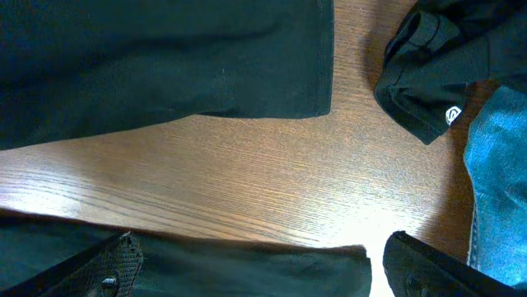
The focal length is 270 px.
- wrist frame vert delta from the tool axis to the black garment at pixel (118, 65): up 1.4 inches
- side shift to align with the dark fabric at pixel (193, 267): left 3.2 inches
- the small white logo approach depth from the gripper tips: 6.5 inches
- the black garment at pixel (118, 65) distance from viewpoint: 10.4 inches
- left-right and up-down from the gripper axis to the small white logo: right 7.0 inches, then up 0.0 inches
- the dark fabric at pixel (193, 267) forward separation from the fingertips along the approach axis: 6.2 inches
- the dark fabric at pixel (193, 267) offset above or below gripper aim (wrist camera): down 7.5 inches
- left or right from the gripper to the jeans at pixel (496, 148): right
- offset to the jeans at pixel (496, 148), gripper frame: right 7.9 inches, then down 0.9 inches, then forward 5.3 inches
